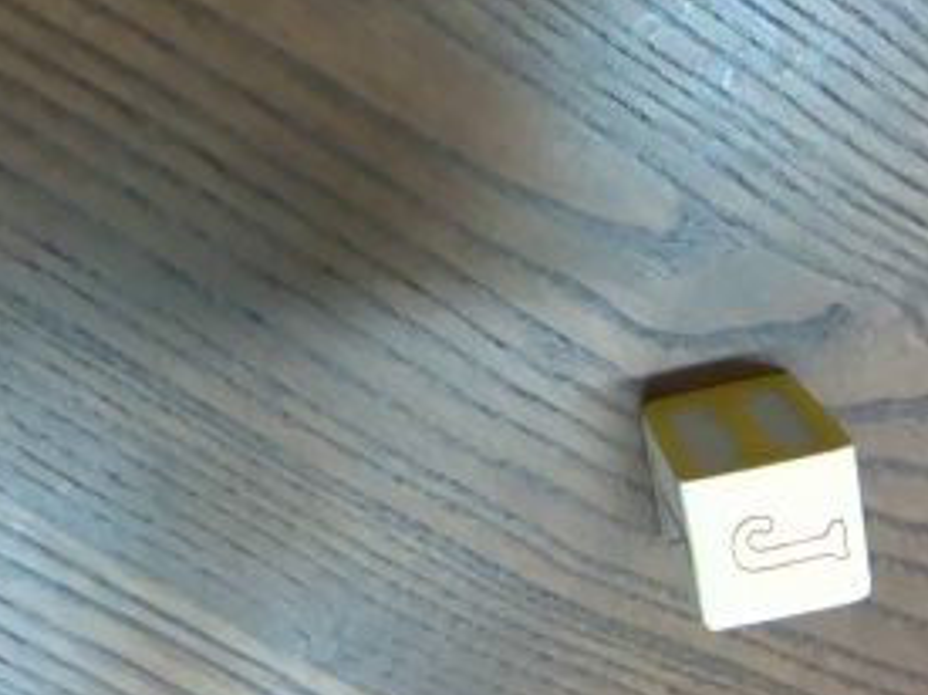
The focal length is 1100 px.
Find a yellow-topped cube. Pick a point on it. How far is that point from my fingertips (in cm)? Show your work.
Where the fingertips would meet: at (385, 602), depth ≈ 9.5 cm
Yellow-topped cube: at (760, 524), depth ≈ 18.3 cm
Ahead = object depth − fingertip depth = 18.3 − 9.5 = 8.8 cm
Right of the fingertips ≈ 6.2 cm
Down from the fingertips ≈ 1.8 cm
Straight-line distance = √(ahead² + right² + down²) = √(8.8² + 6.2² + 1.8²) = 10.9 cm
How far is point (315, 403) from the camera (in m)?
0.21
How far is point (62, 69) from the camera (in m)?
0.19
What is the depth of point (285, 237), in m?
0.20
